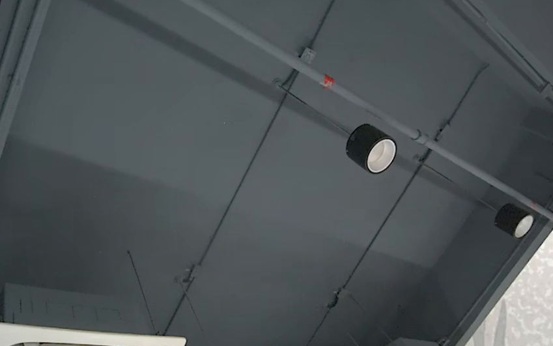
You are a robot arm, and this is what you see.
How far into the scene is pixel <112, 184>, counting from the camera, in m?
2.465 m
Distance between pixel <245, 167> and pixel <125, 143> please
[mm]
794 mm
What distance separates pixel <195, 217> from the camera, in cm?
283.9 cm
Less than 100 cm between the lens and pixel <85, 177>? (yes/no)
no
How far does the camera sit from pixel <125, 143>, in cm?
240.9 cm
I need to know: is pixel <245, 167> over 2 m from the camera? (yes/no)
yes
